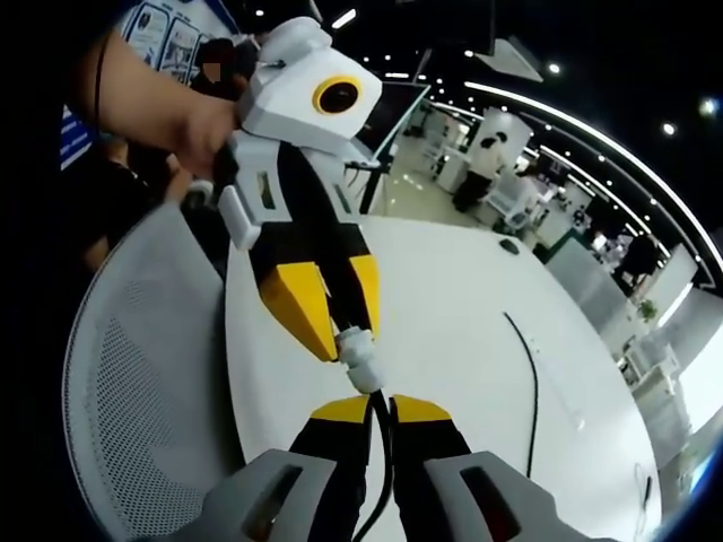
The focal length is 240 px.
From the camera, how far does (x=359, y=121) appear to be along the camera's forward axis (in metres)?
0.126

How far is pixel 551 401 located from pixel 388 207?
102.12 inches

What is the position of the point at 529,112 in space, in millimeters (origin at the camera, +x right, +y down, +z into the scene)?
(3353, -3601, 3309)

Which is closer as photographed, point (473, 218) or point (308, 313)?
point (308, 313)

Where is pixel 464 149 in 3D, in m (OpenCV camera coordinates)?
(2.116, -3.000, 4.592)

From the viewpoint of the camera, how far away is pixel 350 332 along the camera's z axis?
0.110m

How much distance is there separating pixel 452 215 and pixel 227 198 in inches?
136.76

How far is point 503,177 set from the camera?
248.6 cm

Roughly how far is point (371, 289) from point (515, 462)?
38.5 cm

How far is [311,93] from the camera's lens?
0.094 metres

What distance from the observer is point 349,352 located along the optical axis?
10.6 centimetres

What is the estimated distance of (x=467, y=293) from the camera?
20.98 inches

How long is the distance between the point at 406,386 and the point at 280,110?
33.8cm

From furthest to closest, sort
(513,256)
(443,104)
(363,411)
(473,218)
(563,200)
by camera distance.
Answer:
(443,104), (563,200), (473,218), (513,256), (363,411)

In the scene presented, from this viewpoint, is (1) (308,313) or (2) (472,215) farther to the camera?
(2) (472,215)

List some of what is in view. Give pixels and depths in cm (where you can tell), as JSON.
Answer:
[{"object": "gland", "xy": [358, 357], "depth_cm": 10.5}, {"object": "thin black cable", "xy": [386, 464]}, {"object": "mesh chair", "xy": [147, 418]}]

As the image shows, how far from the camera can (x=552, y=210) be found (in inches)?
160.71

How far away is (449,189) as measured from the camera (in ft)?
12.324
